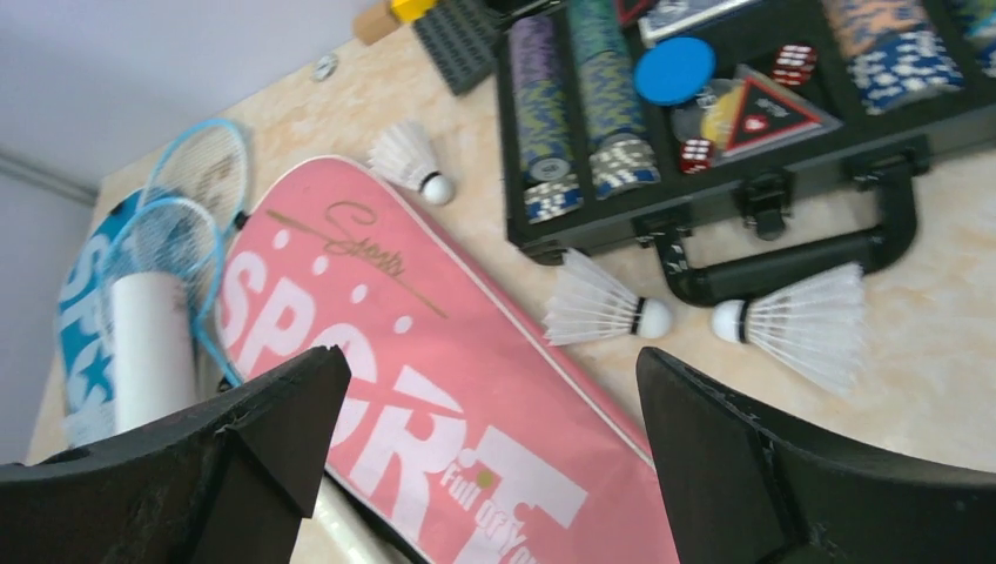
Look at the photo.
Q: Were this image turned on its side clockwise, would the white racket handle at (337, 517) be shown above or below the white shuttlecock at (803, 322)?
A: Above
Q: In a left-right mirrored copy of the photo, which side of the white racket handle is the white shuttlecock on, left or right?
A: Left
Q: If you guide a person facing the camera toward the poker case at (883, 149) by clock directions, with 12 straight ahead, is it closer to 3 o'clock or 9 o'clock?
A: 9 o'clock
